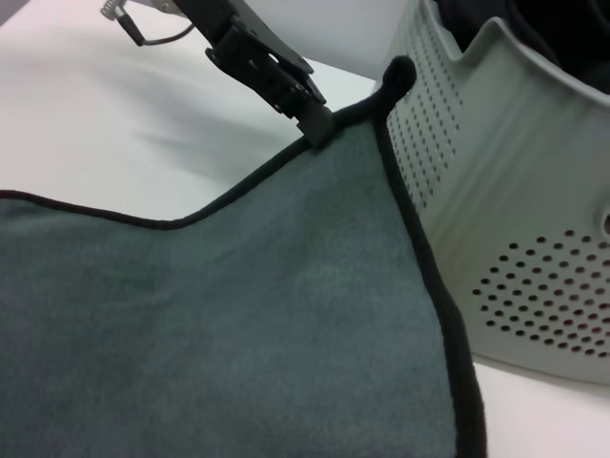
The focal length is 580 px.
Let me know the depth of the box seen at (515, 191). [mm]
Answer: Around 301 millimeters
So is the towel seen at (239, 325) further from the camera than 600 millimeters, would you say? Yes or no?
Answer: No
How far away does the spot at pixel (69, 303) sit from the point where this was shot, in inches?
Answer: Around 13 inches
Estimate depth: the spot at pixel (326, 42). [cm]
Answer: Around 66 centimeters
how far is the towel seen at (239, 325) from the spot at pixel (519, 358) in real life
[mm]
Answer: Around 189 millimeters
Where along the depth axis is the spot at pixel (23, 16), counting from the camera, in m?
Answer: Around 0.51 meters
